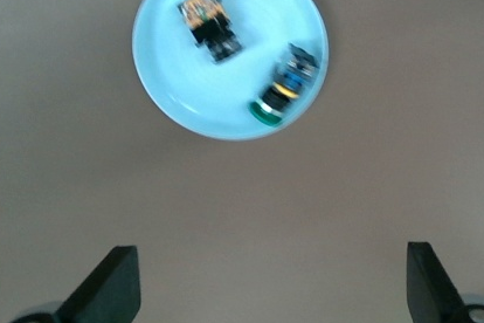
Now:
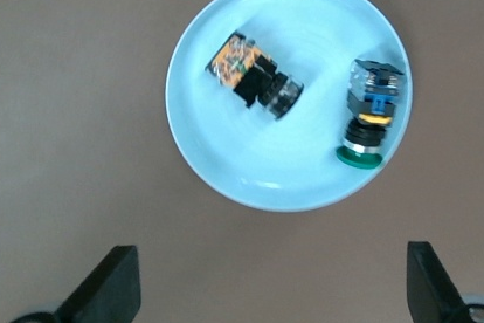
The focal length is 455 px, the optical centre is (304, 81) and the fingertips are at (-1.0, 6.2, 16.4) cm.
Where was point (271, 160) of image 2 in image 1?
[199, 91]
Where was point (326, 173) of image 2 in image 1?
[235, 117]
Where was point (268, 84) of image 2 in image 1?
[218, 36]
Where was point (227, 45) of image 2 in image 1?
out of view
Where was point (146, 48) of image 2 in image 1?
out of view
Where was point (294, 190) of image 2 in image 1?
[207, 119]
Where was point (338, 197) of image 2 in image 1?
[237, 136]
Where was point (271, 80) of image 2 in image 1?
[222, 34]
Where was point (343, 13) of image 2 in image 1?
[293, 5]
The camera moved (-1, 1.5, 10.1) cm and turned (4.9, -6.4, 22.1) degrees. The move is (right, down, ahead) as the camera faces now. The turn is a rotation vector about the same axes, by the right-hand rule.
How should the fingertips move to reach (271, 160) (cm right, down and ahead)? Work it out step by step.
In image 1: (199, 91)
Lens distortion: small
Without the rotation = (199, 91) rotated by (-4.9, 6.4, -22.1) degrees = (268, 158)
Disparity in x = 268 - 271 = -3 px, too small to triangulate
Estimated depth ~ 36.9 cm
Right of the camera = (x - centre x) * depth / focal length = (271 - 304) * 36.9 / 455 = -2.7 cm
Down from the camera = (y - centre y) * depth / focal length = (160 - 81) * 36.9 / 455 = 6.4 cm
Offset = (right, down, depth) - fingertips = (-2.7, 6.4, 36.9) - (-1.0, 6.2, 16.4) = (-1.7, 0.2, 20.5) cm
Between the fingers? no
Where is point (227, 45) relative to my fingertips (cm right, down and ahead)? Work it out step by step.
In image 1: out of view, so can't triangulate
Estimated depth ~ 31.7 cm
Right of the camera = (x - centre x) * depth / focal length = (227 - 304) * 31.7 / 455 = -5.4 cm
Down from the camera = (y - centre y) * depth / focal length = (45 - 81) * 31.7 / 455 = -2.5 cm
Offset = (right, down, depth) - fingertips = (-5.4, -2.5, 31.7) - (-1.0, 6.2, 16.4) = (-4.4, -8.7, 15.3) cm
Between the fingers? no
